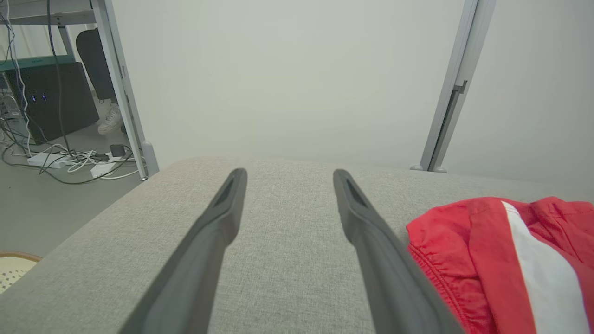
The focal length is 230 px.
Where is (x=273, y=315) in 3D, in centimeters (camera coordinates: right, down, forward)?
(-2.0, 13.3, 19.5)

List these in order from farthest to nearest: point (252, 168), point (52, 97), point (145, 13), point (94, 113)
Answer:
point (94, 113)
point (52, 97)
point (145, 13)
point (252, 168)

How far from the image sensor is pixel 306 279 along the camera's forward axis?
0.223 meters

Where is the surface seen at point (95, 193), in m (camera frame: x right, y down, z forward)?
(-0.999, 0.159, 1.104)

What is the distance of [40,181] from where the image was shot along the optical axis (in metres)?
1.184

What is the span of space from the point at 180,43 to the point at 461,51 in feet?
2.602

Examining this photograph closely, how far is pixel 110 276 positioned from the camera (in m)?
0.228

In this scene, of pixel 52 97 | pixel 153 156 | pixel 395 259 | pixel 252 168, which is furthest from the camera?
pixel 52 97

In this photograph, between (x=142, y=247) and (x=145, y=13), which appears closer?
(x=142, y=247)

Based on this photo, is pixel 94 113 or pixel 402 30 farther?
pixel 94 113

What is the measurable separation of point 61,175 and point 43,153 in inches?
8.99

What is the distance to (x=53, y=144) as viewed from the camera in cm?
129.0

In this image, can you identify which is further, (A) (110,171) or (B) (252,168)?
(A) (110,171)

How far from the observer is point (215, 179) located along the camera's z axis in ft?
1.299

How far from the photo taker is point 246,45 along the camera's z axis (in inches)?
25.92

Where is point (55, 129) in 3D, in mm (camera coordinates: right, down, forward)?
(-1358, -180, 1229)

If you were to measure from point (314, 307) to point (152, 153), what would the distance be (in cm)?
94.2

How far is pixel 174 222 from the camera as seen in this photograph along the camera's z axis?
298mm

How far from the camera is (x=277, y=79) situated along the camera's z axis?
0.687m

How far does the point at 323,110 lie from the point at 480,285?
1.927 ft

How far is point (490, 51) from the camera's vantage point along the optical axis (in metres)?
0.559

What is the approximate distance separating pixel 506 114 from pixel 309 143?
0.566 metres

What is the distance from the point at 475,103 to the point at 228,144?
2.556 feet
